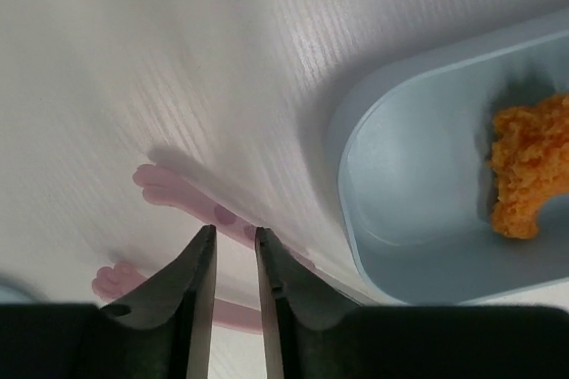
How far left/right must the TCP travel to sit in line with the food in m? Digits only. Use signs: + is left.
-0.114

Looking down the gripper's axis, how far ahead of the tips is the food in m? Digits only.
0.026

